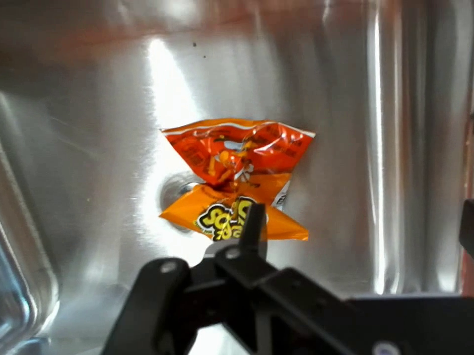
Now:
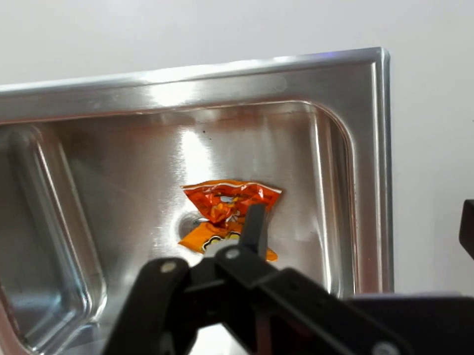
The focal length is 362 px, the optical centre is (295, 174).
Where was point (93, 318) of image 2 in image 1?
[40, 330]
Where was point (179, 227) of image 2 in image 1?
[160, 197]
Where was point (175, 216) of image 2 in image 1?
[155, 181]
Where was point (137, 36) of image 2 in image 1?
out of view
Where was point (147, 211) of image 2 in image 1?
[112, 175]
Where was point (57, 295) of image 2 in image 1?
out of view
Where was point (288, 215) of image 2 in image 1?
[324, 173]
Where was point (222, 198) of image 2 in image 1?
[226, 144]
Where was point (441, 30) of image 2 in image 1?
out of view
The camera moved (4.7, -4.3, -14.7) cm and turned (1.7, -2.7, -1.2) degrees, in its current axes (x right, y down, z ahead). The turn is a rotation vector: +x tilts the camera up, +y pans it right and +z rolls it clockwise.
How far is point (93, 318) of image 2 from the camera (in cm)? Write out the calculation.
Match in image 1: (40, 330)
Lens distortion: small
Corrected for the turn = (40, 330) rotated by (-1.7, 2.7, 1.2) degrees = (58, 333)
Shift in x = 58 - 93 = -35 px
Pixels from centre = 58 - 295 = -237 px
Depth = (focal length × move right - pixels from centre × move ahead) / shift = (362 × 4.7 - (-237) × (-14.7)) / (-35) = (1701.4 - 3483.9) / (-35) = -1782.5 / (-35) = 50.9 cm
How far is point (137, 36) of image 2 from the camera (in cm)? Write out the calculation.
Match in image 1: out of view, so can't triangulate
Estimated depth ≈ 31.4 cm
